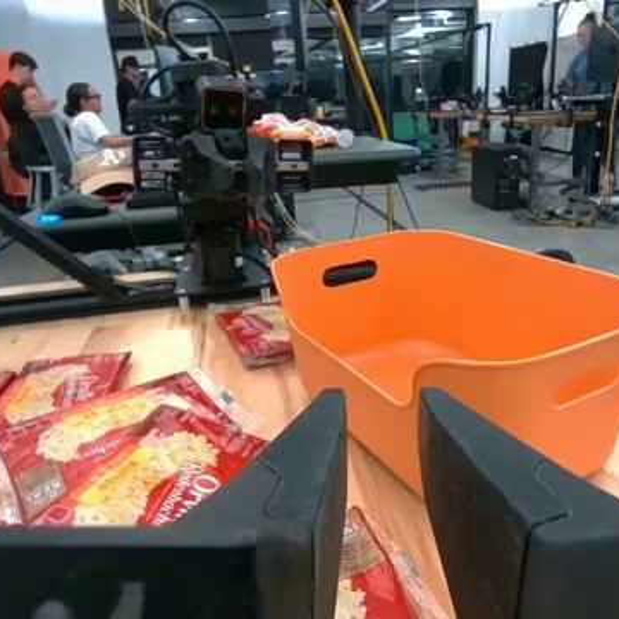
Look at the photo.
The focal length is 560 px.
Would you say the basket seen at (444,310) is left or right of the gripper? right
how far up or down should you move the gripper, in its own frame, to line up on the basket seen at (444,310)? down 0.131 m
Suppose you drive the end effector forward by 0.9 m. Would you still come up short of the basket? no
